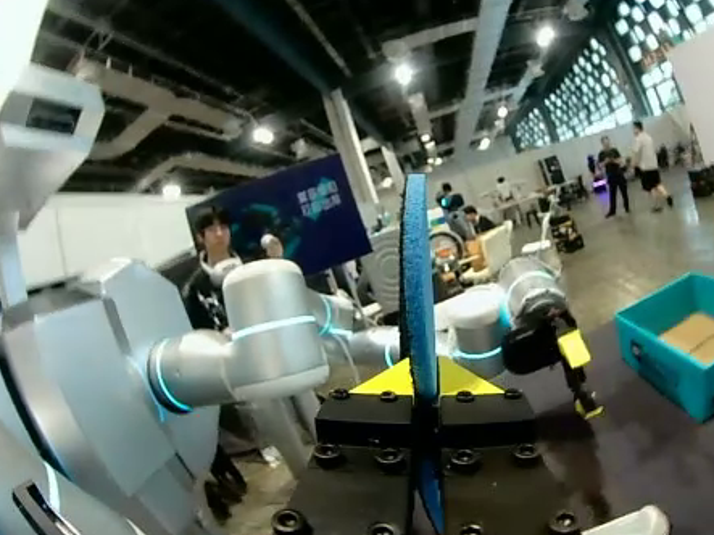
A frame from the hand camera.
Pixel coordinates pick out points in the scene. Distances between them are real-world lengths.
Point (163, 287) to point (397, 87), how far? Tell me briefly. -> roughly 713 cm
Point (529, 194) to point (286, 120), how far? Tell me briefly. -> The distance is about 516 cm.
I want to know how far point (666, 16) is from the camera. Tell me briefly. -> Somewhere near 287 cm.
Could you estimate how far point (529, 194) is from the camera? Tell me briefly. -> That's 610 cm.
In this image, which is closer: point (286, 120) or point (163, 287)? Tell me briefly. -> Point (163, 287), I think.
